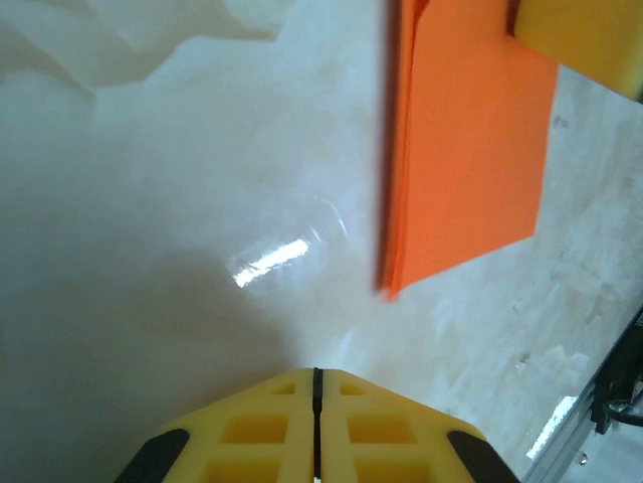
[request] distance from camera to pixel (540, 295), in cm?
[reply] 19
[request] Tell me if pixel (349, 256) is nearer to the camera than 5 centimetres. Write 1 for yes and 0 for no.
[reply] 0
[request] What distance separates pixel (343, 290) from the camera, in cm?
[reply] 10
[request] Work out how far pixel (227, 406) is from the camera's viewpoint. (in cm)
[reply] 7
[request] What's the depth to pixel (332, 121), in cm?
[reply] 9
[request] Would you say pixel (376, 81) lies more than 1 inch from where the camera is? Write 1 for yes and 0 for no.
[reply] 1
